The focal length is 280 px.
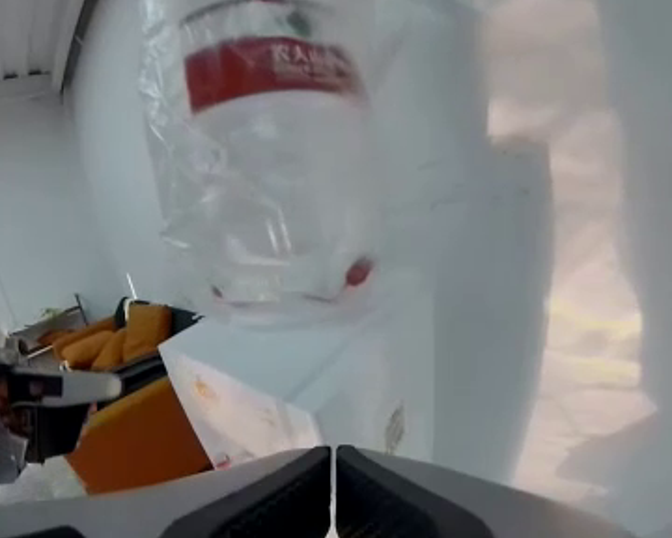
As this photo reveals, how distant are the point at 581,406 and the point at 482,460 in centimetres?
23.5

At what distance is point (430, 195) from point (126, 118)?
143.4 centimetres

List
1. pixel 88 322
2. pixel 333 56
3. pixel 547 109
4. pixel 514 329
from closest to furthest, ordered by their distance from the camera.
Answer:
1. pixel 333 56
2. pixel 547 109
3. pixel 514 329
4. pixel 88 322

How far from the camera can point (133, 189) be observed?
1.22 m

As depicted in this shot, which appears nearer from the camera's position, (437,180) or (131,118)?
(437,180)

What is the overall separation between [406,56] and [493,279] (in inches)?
14.55

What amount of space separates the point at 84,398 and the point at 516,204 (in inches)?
21.71

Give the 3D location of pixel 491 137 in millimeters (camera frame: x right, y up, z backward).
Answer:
(216, 192, -360)

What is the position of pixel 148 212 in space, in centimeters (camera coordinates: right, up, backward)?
(-85.0, 28.2, -116.4)

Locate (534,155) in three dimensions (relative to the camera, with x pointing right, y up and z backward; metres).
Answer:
(0.266, 0.162, -0.332)

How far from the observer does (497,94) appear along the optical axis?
339 millimetres

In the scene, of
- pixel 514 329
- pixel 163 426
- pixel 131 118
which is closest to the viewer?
pixel 514 329

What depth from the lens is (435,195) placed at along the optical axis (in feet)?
1.39

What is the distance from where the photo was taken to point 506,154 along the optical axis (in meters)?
0.35

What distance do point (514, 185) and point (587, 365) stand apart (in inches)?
11.57

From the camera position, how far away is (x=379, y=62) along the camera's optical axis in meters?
0.41

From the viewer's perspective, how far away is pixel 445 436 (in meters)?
0.50

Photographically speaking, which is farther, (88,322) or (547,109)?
(88,322)

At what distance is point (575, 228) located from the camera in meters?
0.32

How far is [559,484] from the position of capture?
36.4cm

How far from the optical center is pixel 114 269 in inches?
71.00

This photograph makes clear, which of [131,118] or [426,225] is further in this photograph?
[131,118]

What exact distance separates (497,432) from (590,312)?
279mm
